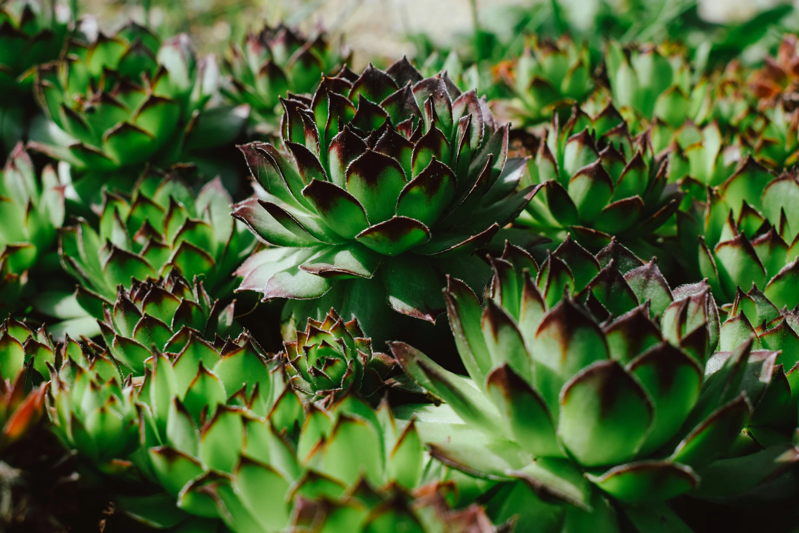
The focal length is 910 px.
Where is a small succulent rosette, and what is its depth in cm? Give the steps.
Position in the image: (129, 107)
Edge pixels: (45, 112), (248, 107)
Span in pixels = sqrt((248 - 45)^2 + (112 - 107)^2) = 203 px
True span ≈ 7.8 cm
Depth = focal length * true span / span in pixels = 910 * 7.8 / 203 = 35.0 cm
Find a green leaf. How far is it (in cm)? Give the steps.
Position in the image: (564, 350)
Edge pixels: (549, 412), (580, 309)
Span in pixels = sqrt((580 - 549)^2 + (412 - 309)^2) = 108 px
True span ≈ 2.6 cm
Depth = focal length * true span / span in pixels = 910 * 2.6 / 108 = 21.9 cm
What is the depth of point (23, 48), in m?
0.372
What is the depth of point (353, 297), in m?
0.280
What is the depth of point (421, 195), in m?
0.257
